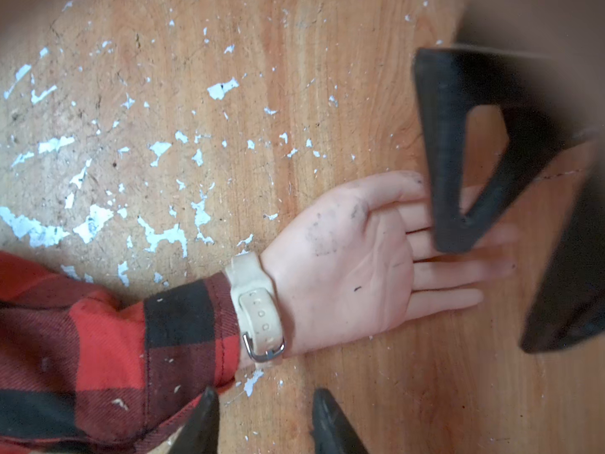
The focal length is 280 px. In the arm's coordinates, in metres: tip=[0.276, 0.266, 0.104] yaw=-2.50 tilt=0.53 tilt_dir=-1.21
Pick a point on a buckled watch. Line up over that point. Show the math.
Buckled watch: pixel (258, 305)
Going straight down, the gripper lands at: (254, 362)
Offset right in the picture ≈ 0.002 m
Offset up in the picture ≈ 0.026 m
Picture right, in the arm's axes = (cos(yaw), sin(yaw)) = (cos(-2.50), sin(-2.50)) = (-0.801, -0.598)
Picture up, in the arm's axes = (-sin(yaw), cos(yaw)) = (0.598, -0.801)
Move = offset right × picture right + offset up × picture up = 0.002 × (-0.801, -0.598) + 0.026 × (0.598, -0.801) = (0.014, -0.022) m
Goal = tip + move = (0.276, 0.266) + (0.014, -0.022) = (0.290, 0.244) m
Distance to move = √(0.014² + (-0.022)²) = 0.026 m
Lined up to begin with (within 0.02 m)? 0.026 ≥ 0.02, so no
